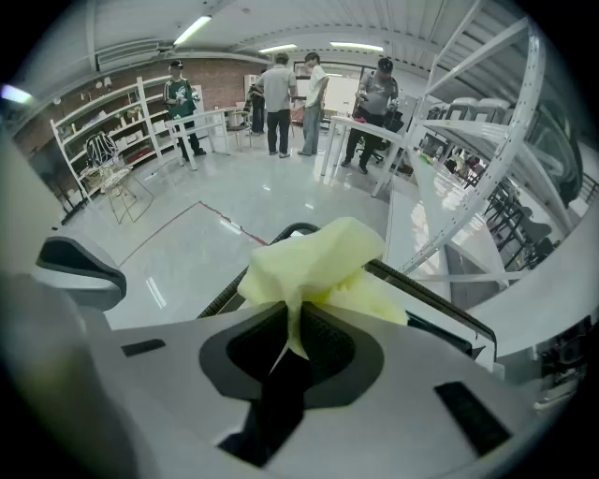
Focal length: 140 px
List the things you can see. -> A gripper holding something pale yellow, several people, white tables, shelves, chairs, a red line on the floor and ceiling lights.
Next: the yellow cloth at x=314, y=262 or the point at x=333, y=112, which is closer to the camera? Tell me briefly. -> The closer one is the yellow cloth at x=314, y=262.
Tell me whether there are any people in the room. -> Yes, there are people.
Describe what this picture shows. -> A fisheye view from a gripper pinching a soft, pale yellow item, with a bright room of people, white tables and shelving beyond it.
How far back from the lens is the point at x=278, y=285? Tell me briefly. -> It's 0.4 ft away.
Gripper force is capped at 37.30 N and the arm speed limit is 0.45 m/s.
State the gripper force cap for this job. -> 37.30 N
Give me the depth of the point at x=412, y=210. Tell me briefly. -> Close to 4.1 ft.
